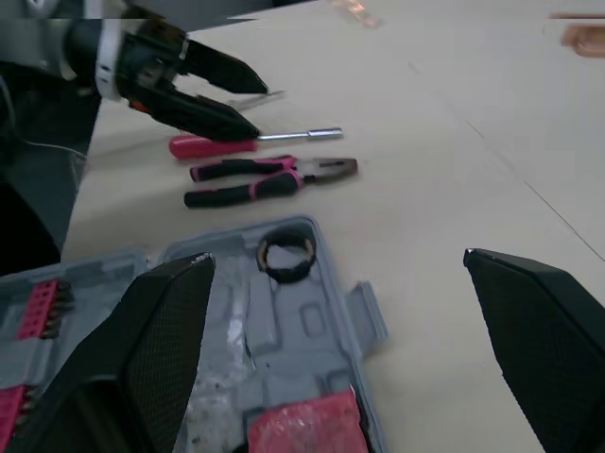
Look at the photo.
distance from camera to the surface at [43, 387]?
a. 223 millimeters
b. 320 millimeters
a.
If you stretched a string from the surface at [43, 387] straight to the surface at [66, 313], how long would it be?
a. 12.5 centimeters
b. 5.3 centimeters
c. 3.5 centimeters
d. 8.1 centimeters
b.
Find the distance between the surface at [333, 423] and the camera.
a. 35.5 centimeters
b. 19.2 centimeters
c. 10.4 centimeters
b.
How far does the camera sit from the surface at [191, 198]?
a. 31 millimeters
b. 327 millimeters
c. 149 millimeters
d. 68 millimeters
b.
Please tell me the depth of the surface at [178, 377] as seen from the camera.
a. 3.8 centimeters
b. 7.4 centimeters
b.
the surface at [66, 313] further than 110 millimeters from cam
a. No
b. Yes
b.
